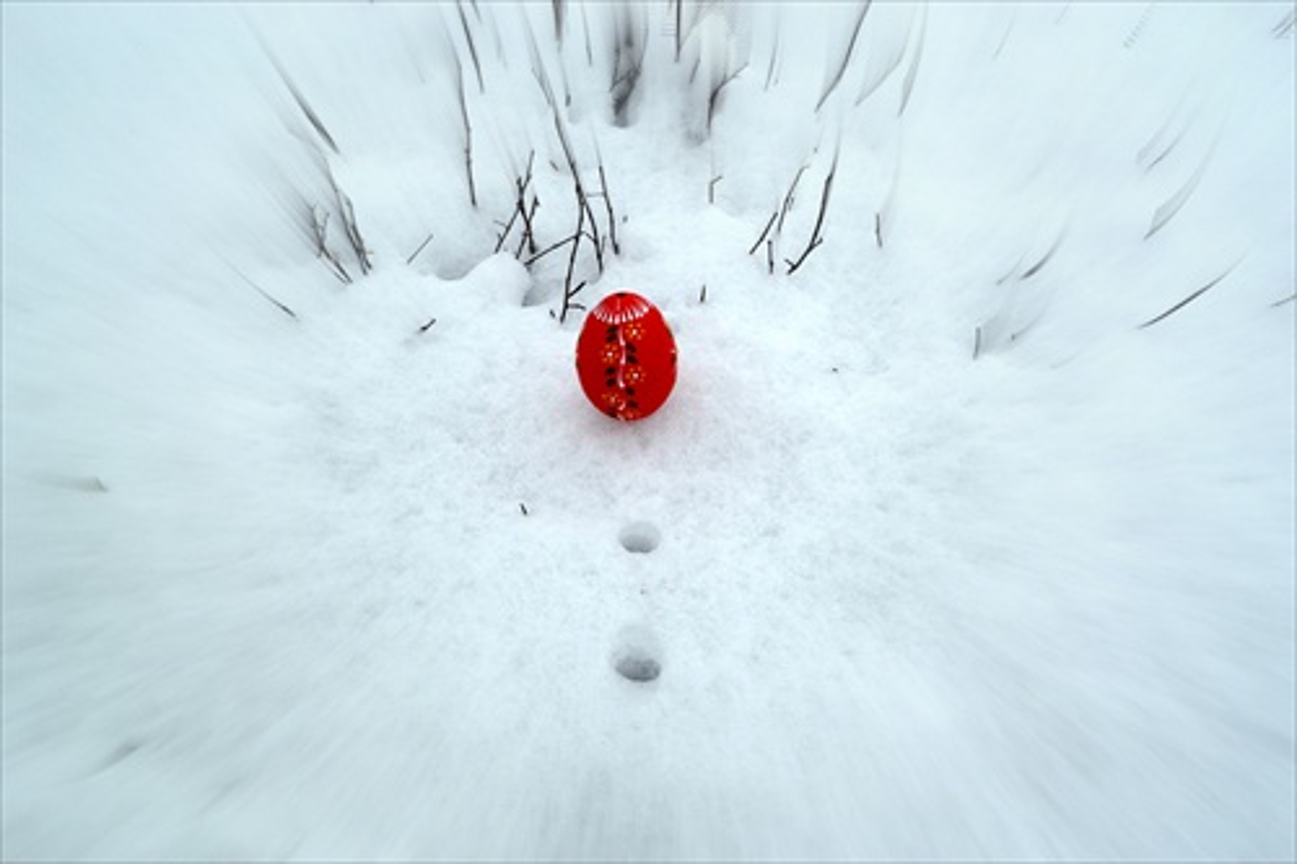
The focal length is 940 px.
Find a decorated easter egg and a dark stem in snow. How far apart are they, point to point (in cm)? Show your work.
Decorated easter egg: pixel (626, 356), depth ≈ 41.5 cm
Dark stem in snow: pixel (465, 136), depth ≈ 56.6 cm
Difference across the image ≈ 17.7 cm
Depth difference = 56.6 − 41.5 = 15.1 cm
Straight-line distance = √(difference across the image² + depth difference²) = √(17.7² + 15.1²) = 23.3 cm
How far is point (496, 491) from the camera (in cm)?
43.7
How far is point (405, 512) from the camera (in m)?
0.425
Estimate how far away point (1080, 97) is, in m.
0.557
